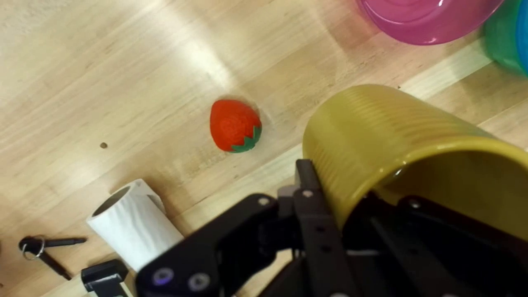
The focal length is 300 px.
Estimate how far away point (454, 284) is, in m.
0.073
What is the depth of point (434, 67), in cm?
28.3
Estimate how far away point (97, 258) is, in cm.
34.0
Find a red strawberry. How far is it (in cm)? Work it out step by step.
Position in the image: (231, 125)
Endpoints: (209, 126), (261, 126)
Apparent size = 261 − 209 = 52 px
Real size ≈ 4.5 cm
Distance = focal length × real size ÷ apparent size = 300 × 4.5 ÷ 52 = 26.0 cm
